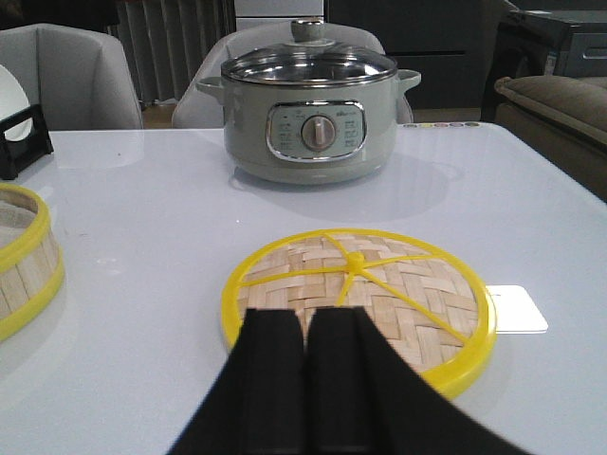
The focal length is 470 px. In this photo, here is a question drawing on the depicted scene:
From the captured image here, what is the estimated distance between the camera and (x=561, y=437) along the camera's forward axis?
28.5 centimetres

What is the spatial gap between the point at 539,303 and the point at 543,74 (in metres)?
1.60

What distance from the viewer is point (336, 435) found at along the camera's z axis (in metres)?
0.07

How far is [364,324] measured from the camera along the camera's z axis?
10.5 centimetres

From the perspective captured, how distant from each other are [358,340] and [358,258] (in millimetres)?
291

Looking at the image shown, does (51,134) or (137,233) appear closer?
(137,233)

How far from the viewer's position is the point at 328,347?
0.318 feet

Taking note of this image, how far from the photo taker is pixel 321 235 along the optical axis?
462mm

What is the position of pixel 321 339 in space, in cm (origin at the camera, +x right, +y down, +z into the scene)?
(0.5, 2.6, 10.0)

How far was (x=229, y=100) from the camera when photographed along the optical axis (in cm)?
59.0

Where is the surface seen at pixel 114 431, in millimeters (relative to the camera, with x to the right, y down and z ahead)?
(-116, 134, 294)

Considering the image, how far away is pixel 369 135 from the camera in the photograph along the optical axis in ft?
1.90

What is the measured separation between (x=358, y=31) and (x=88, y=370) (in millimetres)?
841

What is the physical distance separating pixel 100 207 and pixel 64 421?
1.060 feet

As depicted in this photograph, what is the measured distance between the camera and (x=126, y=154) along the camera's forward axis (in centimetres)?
73.8

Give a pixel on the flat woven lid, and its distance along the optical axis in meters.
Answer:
[379,285], 0.363 meters

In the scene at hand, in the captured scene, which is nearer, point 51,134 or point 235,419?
point 235,419

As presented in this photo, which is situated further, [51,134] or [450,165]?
[51,134]
